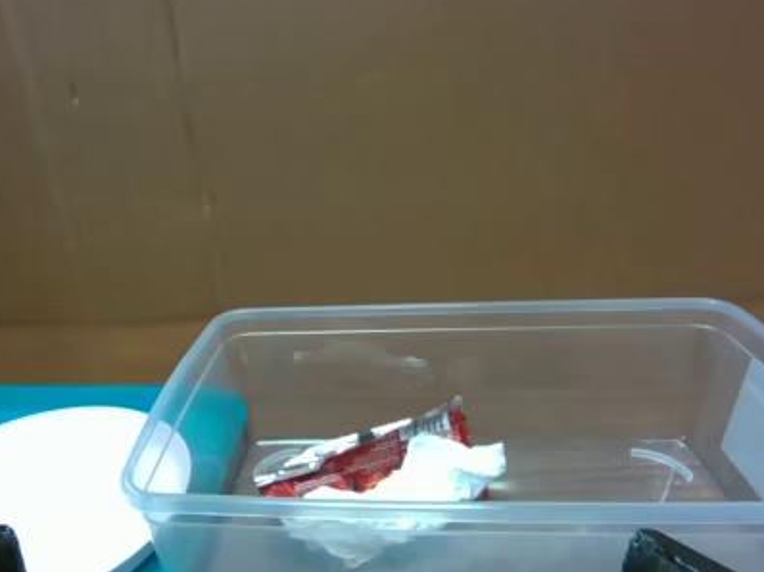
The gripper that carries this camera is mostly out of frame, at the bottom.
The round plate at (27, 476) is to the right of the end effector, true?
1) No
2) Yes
1
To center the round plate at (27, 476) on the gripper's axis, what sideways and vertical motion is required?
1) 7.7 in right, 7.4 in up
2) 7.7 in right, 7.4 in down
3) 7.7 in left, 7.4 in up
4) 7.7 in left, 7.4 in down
4
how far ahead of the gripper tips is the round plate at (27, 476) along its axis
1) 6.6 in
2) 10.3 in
2
